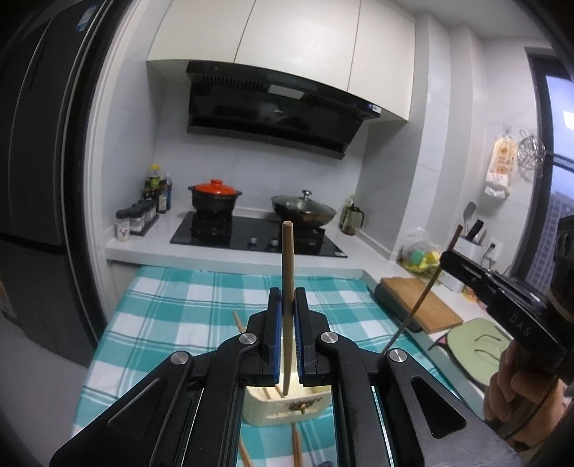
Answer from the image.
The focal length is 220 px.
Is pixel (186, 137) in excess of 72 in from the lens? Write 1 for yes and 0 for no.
0
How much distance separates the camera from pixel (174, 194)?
About 45.2 in
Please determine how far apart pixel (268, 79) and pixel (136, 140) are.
About 24.5 in
